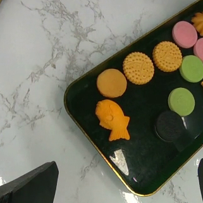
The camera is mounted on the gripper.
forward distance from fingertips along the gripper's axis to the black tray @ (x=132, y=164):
0.112 m
